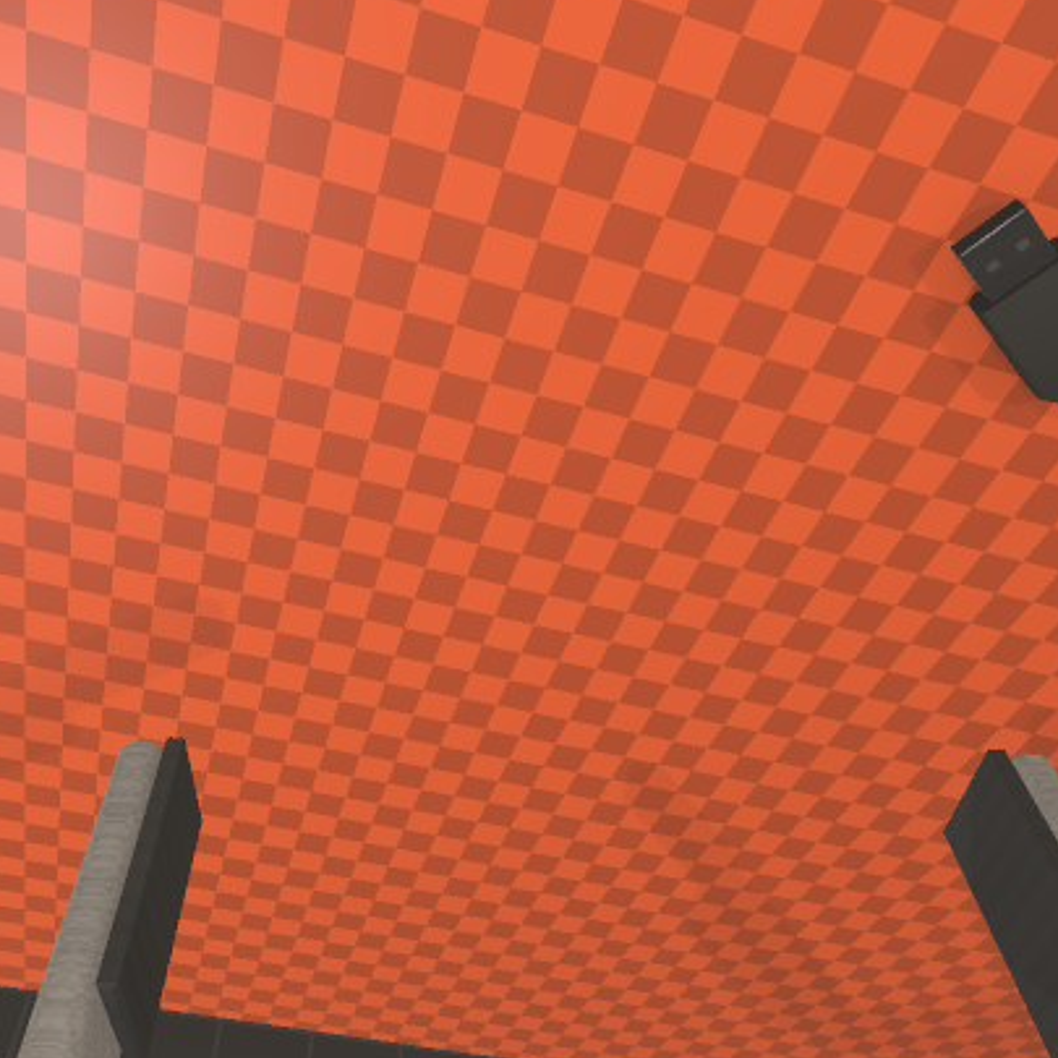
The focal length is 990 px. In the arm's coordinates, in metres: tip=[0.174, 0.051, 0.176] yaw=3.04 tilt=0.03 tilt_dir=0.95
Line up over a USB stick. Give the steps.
USB stick: pixel (1043, 306)
Going straight down, the gripper lands at: (533, 364)
Error right in the picture ≈ 0.089 m
Error up in the picture ≈ 0.017 m
Picture right, in the arm's axes = (cos(yaw), sin(yaw)) = (cos(3.04), sin(3.04)) = (-0.995, 0.101)
Picture up, in the arm's axes = (-sin(yaw), cos(yaw)) = (-0.101, -0.995)
Move = error right × picture right + error up × picture up = 0.089 × (-0.995, 0.101) + 0.017 × (-0.101, -0.995) = (-0.090, -0.008) m
New position = tip + move = (0.174, 0.051) + (-0.090, -0.008) = (0.084, 0.043) m
Distance to move = √((-0.090)² + (-0.008)²) = 0.090 m
Lined up already (within 0.02 m)? 0.090 ≥ 0.02, so no
